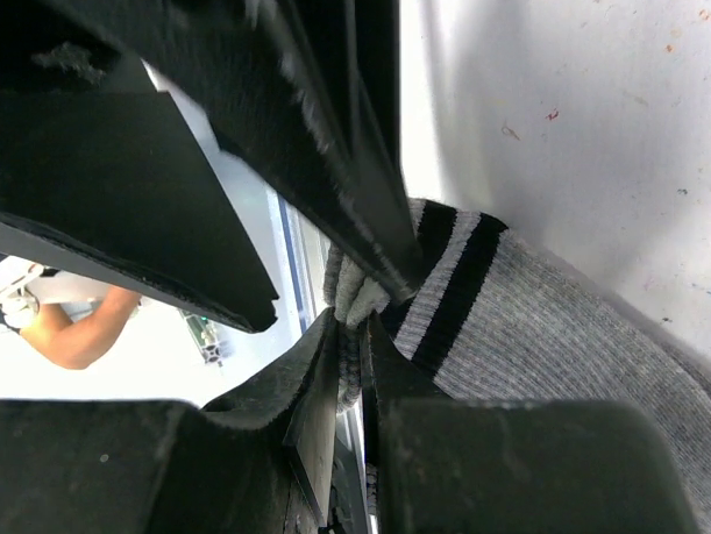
Q: Report the depth value at point (213, 26). I need it in cm. Return JSON.
A: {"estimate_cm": 4.8}
Q: Tell me which of point (552, 273) and point (262, 385) is more distant from the lens. Return JSON.
A: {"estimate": "point (552, 273)"}
Q: closer one? point (672, 75) / point (560, 250)
Return JSON.
A: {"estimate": "point (672, 75)"}
Q: If I'm looking through this camera, how far away is point (80, 258) in cm? Return JSON.
A: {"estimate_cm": 8.9}
Q: please estimate depth for point (160, 230)
I need it in cm. Return JSON.
A: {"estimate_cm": 10.3}
